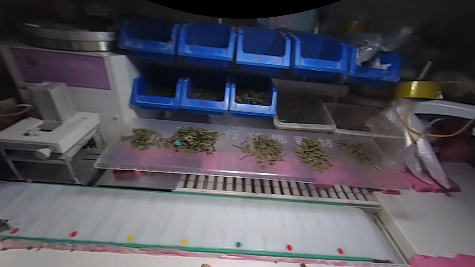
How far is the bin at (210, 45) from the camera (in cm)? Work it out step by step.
Edge pixels: (177, 45), (235, 45)
Actual size ≈ 14.8 cm
Size in the image = 235 - 177 = 58 px
Focal length ≈ 200 px
Distance from the camera = focal length * actual size / size in the image = 200 * 14.8 / 58 = 51.0 cm
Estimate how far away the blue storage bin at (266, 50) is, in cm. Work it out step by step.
Edge pixels: (236, 48), (290, 48)
Actual size ≈ 14.2 cm
Size in the image = 290 - 236 = 54 px
Distance from the camera = focal length * actual size / size in the image = 200 * 14.2 / 54 = 52.6 cm
